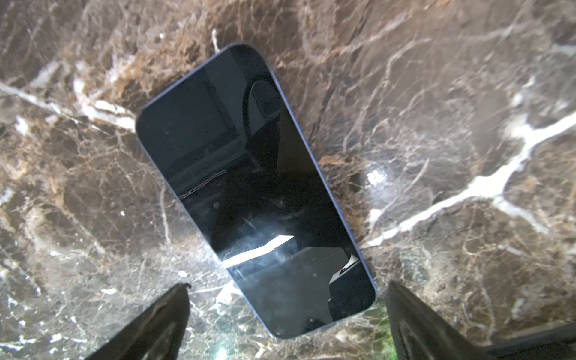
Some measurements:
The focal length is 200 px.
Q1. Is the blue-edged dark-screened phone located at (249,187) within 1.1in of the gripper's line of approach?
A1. No

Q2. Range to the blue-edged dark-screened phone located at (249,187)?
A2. Close to 4.1in.

